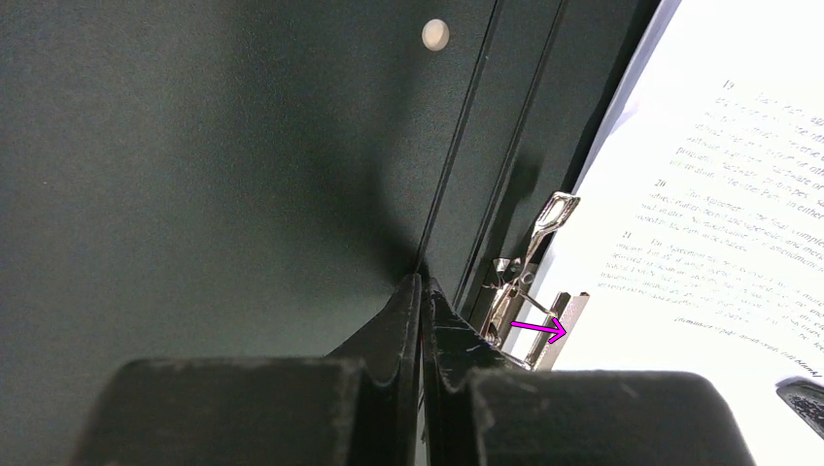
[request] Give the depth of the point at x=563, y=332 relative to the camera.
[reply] Roughly 14.8 cm.
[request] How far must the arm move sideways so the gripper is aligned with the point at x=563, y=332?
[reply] Right by 5.1 cm.
